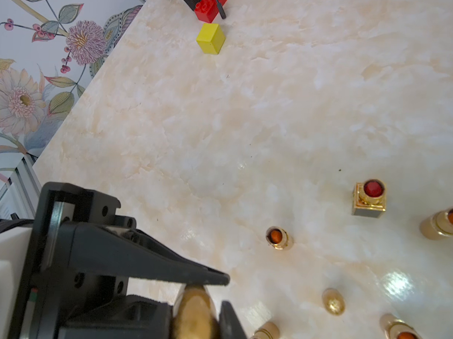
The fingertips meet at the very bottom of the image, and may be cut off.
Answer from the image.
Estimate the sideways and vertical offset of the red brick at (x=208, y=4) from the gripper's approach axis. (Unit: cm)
right 2.0 and up 14.6

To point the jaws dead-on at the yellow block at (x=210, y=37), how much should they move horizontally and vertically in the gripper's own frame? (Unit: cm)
right 2.1 and up 9.9

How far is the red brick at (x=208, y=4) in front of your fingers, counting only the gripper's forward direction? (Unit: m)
0.423

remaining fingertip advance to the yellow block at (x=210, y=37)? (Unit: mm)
361

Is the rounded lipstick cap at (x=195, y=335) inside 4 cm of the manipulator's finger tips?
Yes.

